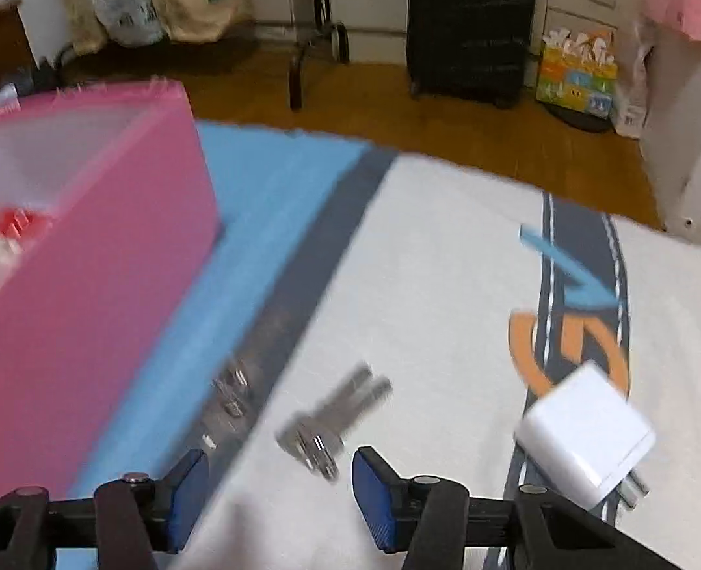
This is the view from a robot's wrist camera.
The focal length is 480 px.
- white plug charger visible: yes
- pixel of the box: (58, 323)
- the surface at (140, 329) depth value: 23.4 centimeters
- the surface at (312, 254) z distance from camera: 30.9 centimeters
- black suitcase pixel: (471, 11)
